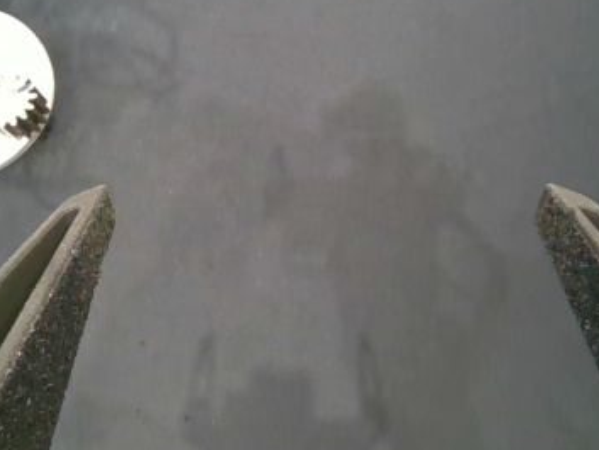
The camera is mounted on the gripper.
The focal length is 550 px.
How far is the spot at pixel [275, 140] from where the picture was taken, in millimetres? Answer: 410 millimetres.
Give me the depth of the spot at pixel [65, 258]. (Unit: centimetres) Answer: 9.7 centimetres.
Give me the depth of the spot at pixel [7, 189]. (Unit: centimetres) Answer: 39.1 centimetres.
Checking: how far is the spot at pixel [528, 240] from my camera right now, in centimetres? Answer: 40.2 centimetres.
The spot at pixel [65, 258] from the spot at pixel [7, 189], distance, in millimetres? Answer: 341 millimetres.
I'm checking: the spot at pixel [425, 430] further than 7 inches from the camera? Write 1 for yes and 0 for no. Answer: 1
